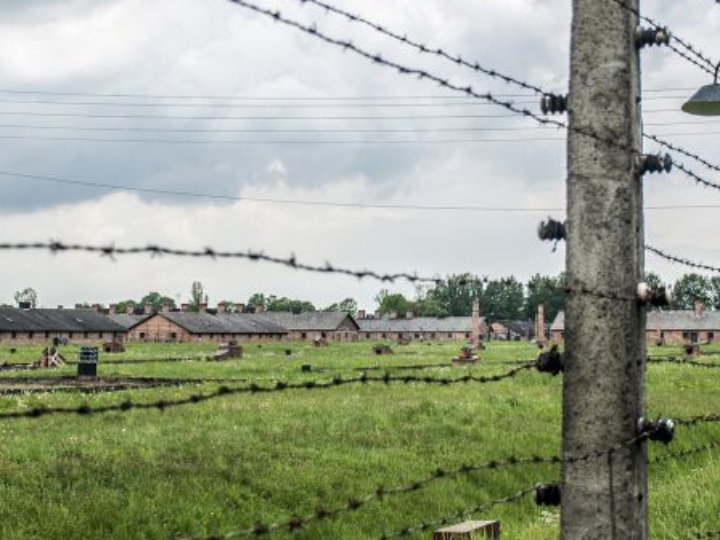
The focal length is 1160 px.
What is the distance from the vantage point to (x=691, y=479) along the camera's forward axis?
54.8 ft

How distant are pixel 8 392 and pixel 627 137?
30213mm

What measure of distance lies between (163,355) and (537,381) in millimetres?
35694

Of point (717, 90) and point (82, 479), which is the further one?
point (82, 479)

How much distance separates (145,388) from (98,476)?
16941 mm

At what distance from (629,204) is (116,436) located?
60.5ft

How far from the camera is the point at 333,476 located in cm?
2002

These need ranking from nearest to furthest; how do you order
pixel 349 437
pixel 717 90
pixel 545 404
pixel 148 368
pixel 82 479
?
pixel 717 90, pixel 82 479, pixel 349 437, pixel 545 404, pixel 148 368

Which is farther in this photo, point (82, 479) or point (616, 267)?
point (82, 479)

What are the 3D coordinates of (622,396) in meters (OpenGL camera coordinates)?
(0.87, -0.41, -3.87)

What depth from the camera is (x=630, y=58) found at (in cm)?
404

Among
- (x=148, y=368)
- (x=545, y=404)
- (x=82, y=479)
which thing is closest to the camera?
(x=82, y=479)

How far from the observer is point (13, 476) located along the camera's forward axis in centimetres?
1739

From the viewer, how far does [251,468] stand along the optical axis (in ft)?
64.2

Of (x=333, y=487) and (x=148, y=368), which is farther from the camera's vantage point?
(x=148, y=368)

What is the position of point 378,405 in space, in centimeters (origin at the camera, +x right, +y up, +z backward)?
(44, -322, -2798)

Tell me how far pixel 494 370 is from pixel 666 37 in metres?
40.6

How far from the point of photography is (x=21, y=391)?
32851mm

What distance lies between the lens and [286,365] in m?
54.0

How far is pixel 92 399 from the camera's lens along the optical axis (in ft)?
101

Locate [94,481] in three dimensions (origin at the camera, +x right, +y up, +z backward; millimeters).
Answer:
(-4012, -3171, -17704)

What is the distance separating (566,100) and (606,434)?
1169 millimetres

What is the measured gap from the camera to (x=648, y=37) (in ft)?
13.7
